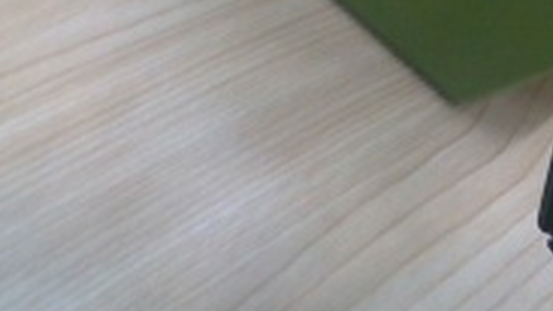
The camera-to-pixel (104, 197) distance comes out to 7 in.
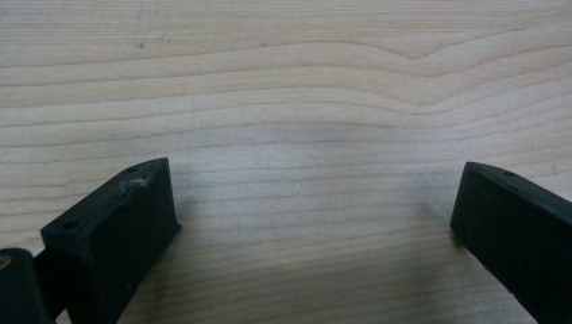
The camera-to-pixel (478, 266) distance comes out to 4 in.
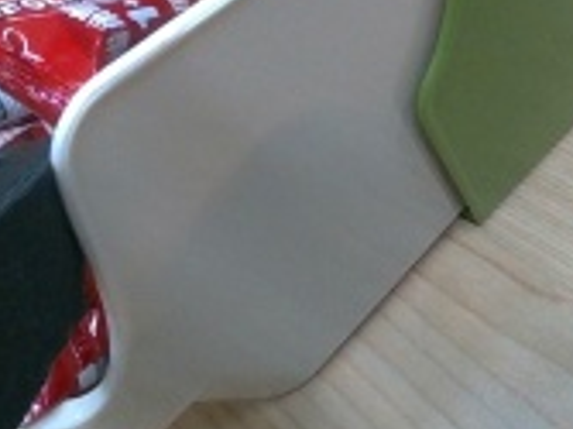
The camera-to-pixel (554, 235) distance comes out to 8 in.
